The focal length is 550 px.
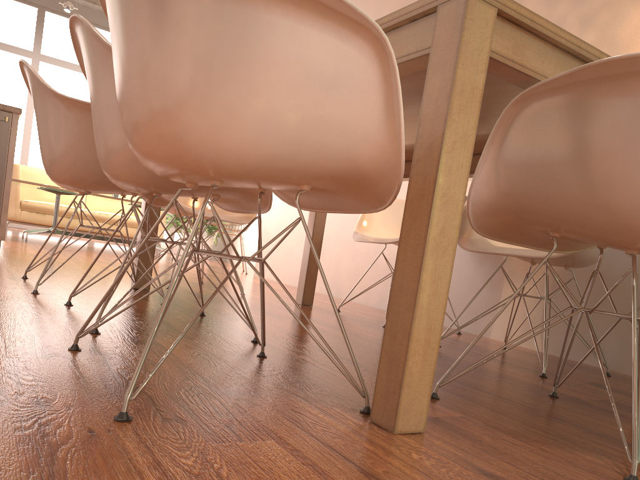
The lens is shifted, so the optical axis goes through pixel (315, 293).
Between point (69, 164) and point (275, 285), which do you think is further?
point (275, 285)

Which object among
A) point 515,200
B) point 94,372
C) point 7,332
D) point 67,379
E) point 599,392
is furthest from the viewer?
point 599,392

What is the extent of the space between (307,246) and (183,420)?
2356 millimetres

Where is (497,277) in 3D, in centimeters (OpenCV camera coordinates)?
(98, -9, 298)

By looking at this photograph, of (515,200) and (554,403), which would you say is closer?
(515,200)

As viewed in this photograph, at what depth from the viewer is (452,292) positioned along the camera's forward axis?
10.7ft

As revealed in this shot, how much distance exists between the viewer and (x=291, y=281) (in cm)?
490

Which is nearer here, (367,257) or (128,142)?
(128,142)

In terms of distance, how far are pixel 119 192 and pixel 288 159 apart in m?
1.48

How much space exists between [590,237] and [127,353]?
3.51ft

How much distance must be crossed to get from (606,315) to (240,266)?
5.29 meters

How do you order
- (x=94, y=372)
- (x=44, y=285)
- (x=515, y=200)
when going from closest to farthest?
(x=94, y=372) < (x=515, y=200) < (x=44, y=285)

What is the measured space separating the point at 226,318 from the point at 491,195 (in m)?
1.23

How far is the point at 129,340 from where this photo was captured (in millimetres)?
1464

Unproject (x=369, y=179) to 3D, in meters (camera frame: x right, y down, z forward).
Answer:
(0.10, -0.22, 1.07)

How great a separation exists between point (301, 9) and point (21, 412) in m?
0.76

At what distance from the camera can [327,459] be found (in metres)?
0.83

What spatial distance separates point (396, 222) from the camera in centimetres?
326

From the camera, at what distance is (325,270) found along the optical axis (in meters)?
4.44

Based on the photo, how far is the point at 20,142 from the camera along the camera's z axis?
7779 mm

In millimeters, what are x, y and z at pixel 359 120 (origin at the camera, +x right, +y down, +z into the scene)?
(78, -311, 991)

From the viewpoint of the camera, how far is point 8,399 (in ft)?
2.85

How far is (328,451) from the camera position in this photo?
2.83ft
